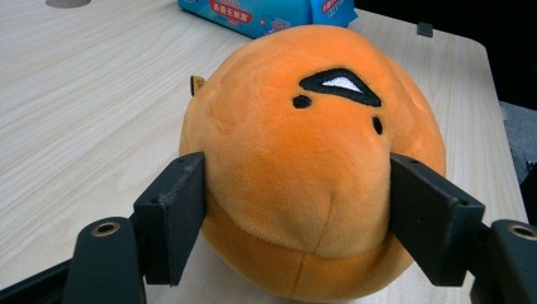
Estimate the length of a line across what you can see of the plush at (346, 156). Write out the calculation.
True span ≈ 8.4 cm
Edge pixels: (206, 195), (438, 131)
Span in pixels = √((438 − 206)² + (195 − 131)²) = 241 px
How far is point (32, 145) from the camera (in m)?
0.187
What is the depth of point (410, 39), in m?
0.376
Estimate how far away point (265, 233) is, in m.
0.078
